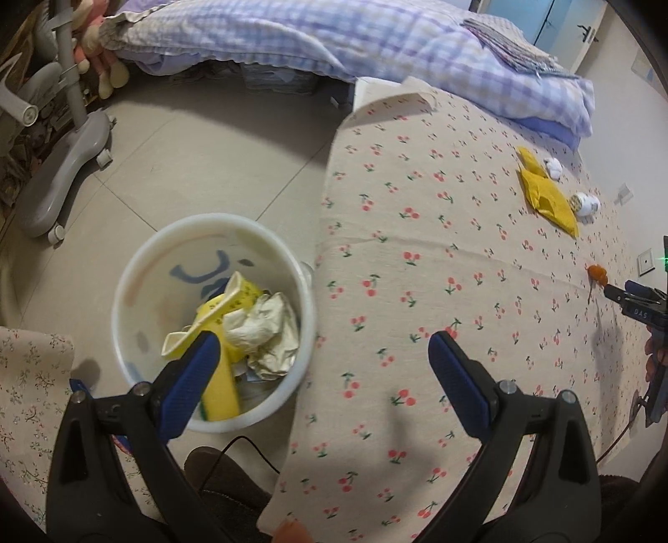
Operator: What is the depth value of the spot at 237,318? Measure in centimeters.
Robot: 21.7 centimeters
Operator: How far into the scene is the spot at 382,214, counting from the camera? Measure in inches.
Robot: 8.7 inches
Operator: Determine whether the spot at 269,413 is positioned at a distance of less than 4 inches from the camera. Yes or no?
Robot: no
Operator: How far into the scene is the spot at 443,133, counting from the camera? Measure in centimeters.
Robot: 27.2 centimeters
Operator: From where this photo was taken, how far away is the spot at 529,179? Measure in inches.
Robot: 9.5 inches
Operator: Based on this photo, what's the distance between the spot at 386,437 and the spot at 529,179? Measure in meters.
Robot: 0.334 meters
